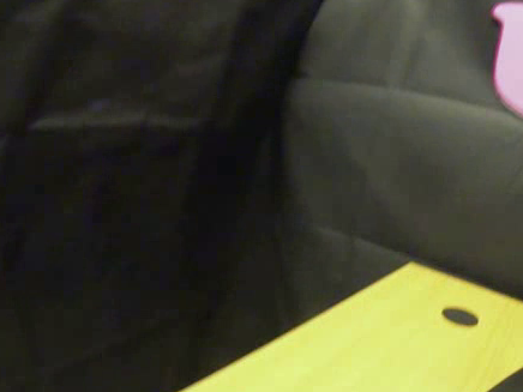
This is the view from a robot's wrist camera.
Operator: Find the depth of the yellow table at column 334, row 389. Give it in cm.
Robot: Roughly 27 centimeters from the viewpoint.
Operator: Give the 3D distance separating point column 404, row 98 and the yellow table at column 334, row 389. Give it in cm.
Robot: Best guess: 61 centimeters.
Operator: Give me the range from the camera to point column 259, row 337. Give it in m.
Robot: I'd say 0.90 meters.
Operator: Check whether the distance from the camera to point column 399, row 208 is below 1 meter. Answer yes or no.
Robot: yes
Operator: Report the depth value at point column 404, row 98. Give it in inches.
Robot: About 27 inches.
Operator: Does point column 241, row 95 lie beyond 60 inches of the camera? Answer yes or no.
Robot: no
